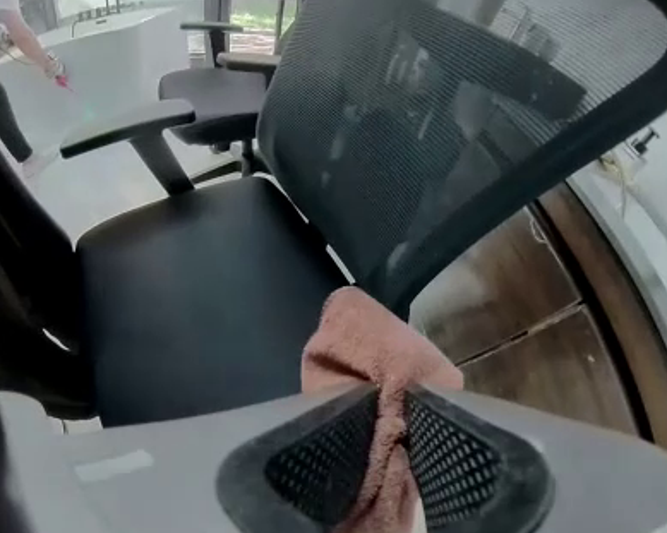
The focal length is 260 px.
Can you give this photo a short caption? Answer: Gripper holding a cloth near office chairs
In terms of depth, which comes first from the camera: the seat at (201, 304) or pixel (343, 67)? Answer: pixel (343, 67)
Between the seat at (201, 304) and pixel (225, 232), how far is it? Use centimeters. A rough figure will do. Digits only. Answer: 15
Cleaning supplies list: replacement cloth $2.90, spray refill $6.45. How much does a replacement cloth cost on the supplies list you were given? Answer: A replacement cloth costs $2.90.
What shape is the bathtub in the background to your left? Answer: It has a rounded shape with smooth, curved sides.
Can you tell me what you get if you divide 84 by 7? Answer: 84 divided by 7 is 12.
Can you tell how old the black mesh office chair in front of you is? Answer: No, I can't tell the chair's age from a photo.
